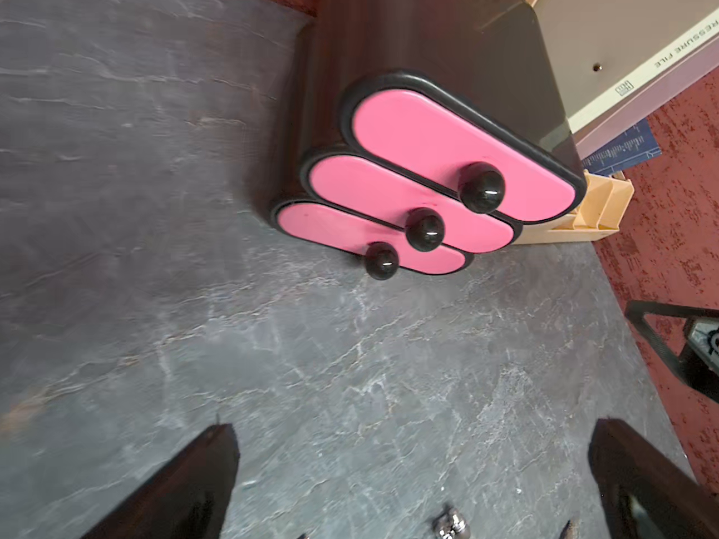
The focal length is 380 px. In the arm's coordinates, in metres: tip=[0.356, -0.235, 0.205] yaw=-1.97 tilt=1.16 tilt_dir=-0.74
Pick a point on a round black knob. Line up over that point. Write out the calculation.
Round black knob: pixel (425, 226)
Where the gripper would land: (217, 469)
Error right in the picture ≈ 0.079 m
Error up in the picture ≈ 0.140 m
Picture right, in the arm's axes = (cos(yaw), sin(yaw)) = (cos(-1.97), sin(-1.97)) = (-0.389, -0.921)
Picture up, in the arm's axes = (-sin(yaw), cos(yaw)) = (0.921, -0.389)
Move = error right × picture right + error up × picture up = 0.079 × (-0.389, -0.921) + 0.140 × (0.921, -0.389) = (0.098, -0.127) m
Target = tip + move = (0.356, -0.235) + (0.098, -0.127) = (0.454, -0.362) m
Distance to move = √(0.098² + (-0.127)²) = 0.160 m
Lined up before the move (within 0.02 m)? 0.160 ≥ 0.02, so no
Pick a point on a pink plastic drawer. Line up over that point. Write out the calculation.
Pink plastic drawer: pixel (406, 129)
Where the gripper would land: (217, 469)
Error right in the picture ≈ 0.024 m
Error up in the picture ≈ 0.153 m
Picture right, in the arm's axes = (cos(yaw), sin(yaw)) = (cos(-1.97), sin(-1.97)) = (-0.389, -0.921)
Picture up, in the arm's axes = (-sin(yaw), cos(yaw)) = (0.921, -0.389)
Move = error right × picture right + error up × picture up = 0.024 × (-0.389, -0.921) + 0.153 × (0.921, -0.389) = (0.132, -0.082) m
Target = tip + move = (0.356, -0.235) + (0.132, -0.082) = (0.488, -0.317) m
Distance to move = √(0.132² + (-0.082)²) = 0.155 m
Lined up before the move (within 0.02 m)? 0.155 ≥ 0.02, so no
